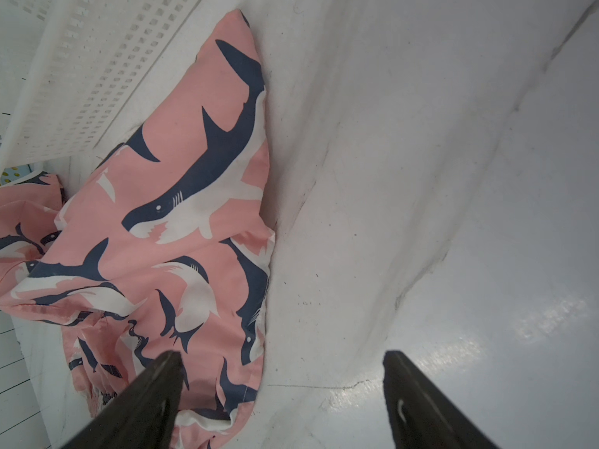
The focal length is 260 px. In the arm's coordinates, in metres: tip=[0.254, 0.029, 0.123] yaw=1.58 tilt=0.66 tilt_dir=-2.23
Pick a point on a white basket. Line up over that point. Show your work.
White basket: pixel (58, 49)
Where the gripper would land: (365, 283)
Gap right in the picture ≈ -0.217 m
Gap up in the picture ≈ 0.162 m
Picture right, in the arm's axes = (cos(yaw), sin(yaw)) = (cos(1.58), sin(1.58)) = (-0.009, 1.000)
Picture up, in the arm's axes = (-sin(yaw), cos(yaw)) = (-1.000, -0.009)
Move = gap right × picture right + gap up × picture up = -0.217 × (-0.009, 1.000) + 0.162 × (-1.000, -0.009) = (-0.160, -0.218) m
Target = tip + move = (0.254, 0.029) + (-0.160, -0.218) = (0.094, -0.189) m
Distance to move = √((-0.160)² + (-0.218)²) = 0.270 m
Lined up before the move (within 0.02 m)? 0.270 ≥ 0.02, so no
